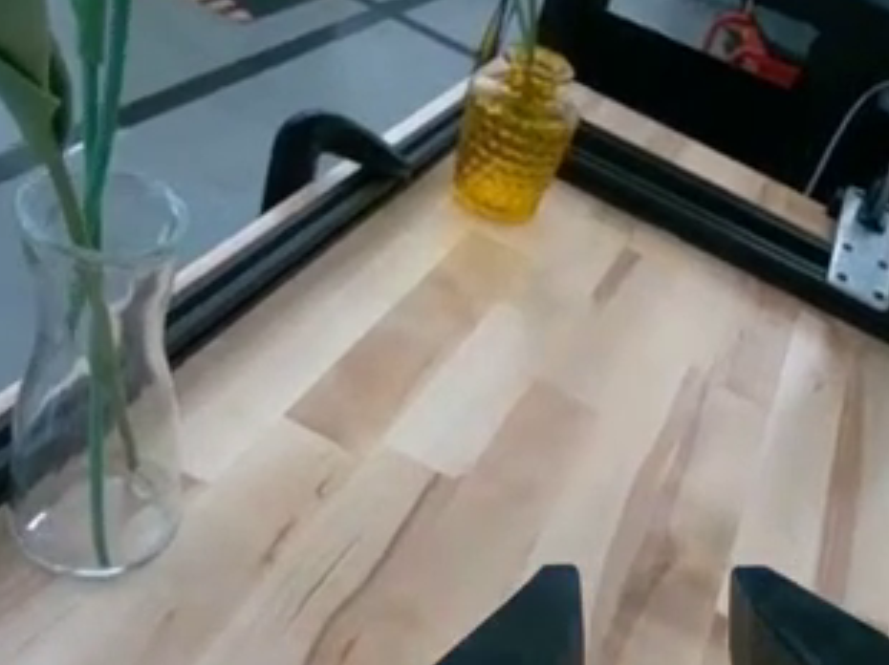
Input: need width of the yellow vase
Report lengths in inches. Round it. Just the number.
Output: 3
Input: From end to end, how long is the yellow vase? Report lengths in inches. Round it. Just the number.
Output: 4
